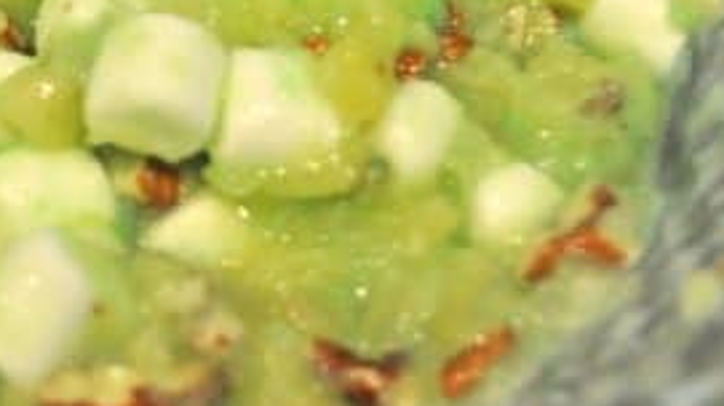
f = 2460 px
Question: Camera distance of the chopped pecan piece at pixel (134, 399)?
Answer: about 22.0 centimeters

